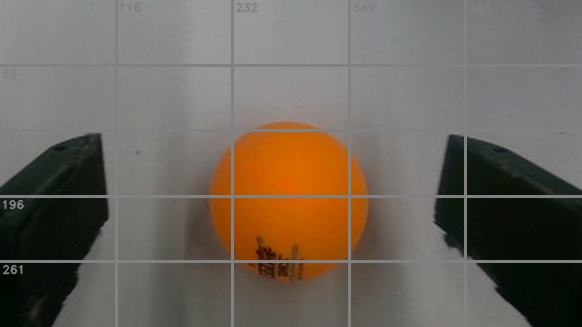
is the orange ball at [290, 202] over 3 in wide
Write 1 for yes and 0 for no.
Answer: 0
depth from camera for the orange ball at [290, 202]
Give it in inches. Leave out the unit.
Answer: 3.4
